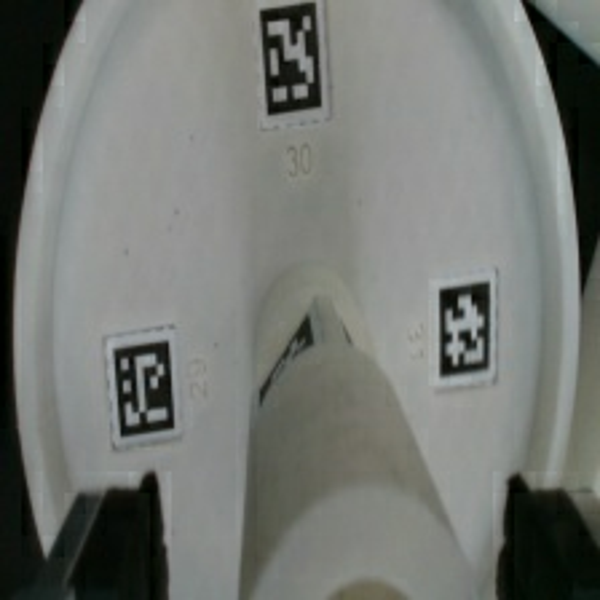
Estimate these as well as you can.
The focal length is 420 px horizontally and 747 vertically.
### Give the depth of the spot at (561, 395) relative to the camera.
About 16.4 centimetres.

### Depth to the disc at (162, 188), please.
About 15.2 centimetres.

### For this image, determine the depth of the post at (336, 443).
About 7.5 centimetres.

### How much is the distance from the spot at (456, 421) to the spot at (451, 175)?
About 5.6 centimetres.

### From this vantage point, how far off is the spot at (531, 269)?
About 16.7 centimetres.

